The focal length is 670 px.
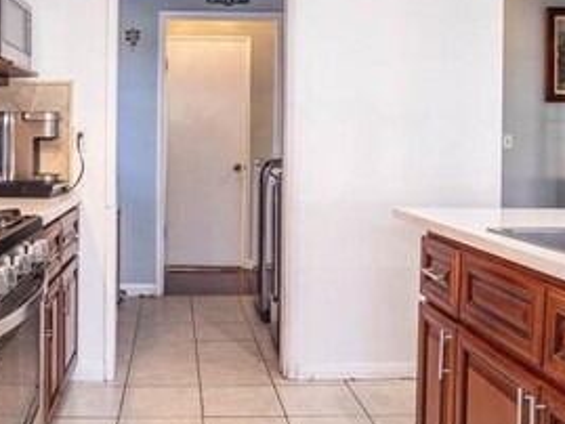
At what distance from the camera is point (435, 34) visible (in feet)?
10.7

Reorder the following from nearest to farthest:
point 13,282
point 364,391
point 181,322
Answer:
1. point 13,282
2. point 364,391
3. point 181,322

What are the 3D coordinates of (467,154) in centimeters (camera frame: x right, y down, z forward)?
(88, -29, 335)

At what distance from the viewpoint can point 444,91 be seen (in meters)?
3.30

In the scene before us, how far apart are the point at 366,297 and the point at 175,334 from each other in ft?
3.87

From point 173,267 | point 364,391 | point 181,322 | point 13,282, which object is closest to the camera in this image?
point 13,282

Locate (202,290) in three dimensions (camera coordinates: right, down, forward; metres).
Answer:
(-0.60, 0.57, 4.96)

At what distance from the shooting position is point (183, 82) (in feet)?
18.0

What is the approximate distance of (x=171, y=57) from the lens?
215 inches

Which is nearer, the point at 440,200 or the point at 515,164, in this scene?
the point at 440,200

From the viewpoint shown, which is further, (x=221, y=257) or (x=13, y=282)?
(x=221, y=257)

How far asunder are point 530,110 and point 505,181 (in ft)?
2.12

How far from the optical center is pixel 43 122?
2.88m

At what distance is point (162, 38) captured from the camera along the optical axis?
4.52 m

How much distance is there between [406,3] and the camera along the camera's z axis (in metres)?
3.22

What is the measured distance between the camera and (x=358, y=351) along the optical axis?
3361 millimetres

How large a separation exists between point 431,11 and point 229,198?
280 centimetres

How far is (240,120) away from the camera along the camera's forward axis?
5600mm

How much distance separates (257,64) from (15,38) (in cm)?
319

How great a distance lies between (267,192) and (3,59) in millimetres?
1889

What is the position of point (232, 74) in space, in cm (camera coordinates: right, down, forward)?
(-43, -116, 555)

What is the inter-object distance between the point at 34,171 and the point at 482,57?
2200 millimetres

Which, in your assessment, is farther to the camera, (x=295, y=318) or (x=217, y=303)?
(x=217, y=303)
